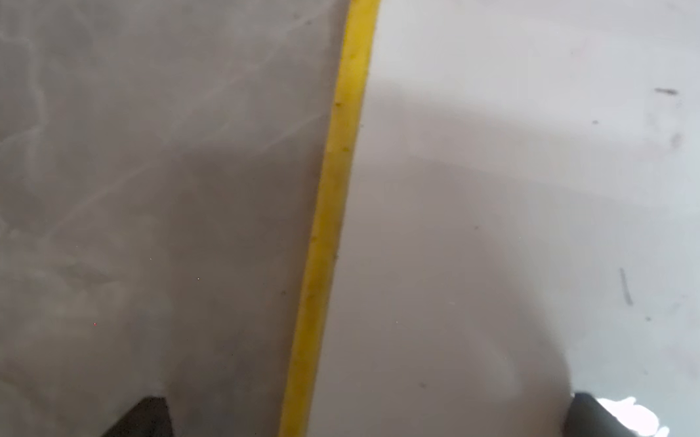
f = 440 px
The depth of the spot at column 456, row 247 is ninety-six millimetres.
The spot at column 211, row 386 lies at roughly one hundred four millimetres from the camera.
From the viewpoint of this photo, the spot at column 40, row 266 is ninety-nine millimetres away.
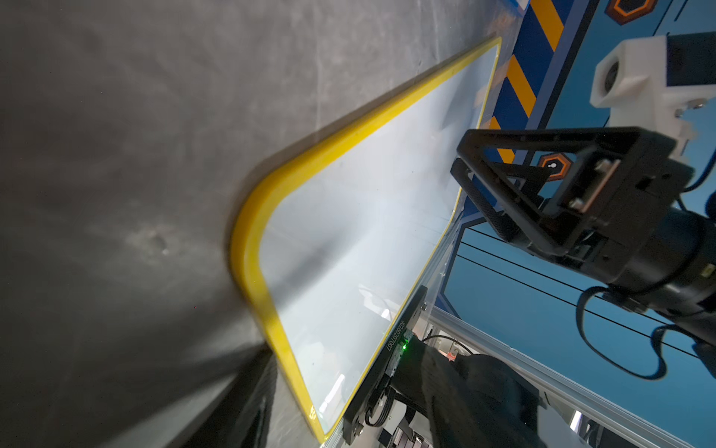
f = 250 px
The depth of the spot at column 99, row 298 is forty-three millimetres.
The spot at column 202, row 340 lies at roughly sixty-four millimetres from the camera.
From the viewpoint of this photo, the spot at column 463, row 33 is one hundred forty-eight millimetres away.
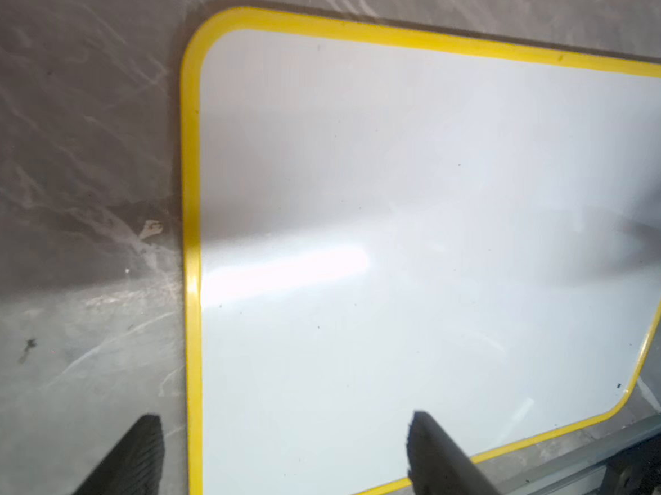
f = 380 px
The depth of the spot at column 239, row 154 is one hundred twenty-four millimetres.
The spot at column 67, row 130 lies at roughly one hundred millimetres from the camera.
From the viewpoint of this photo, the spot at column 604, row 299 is two hundred fifty-one millimetres away.
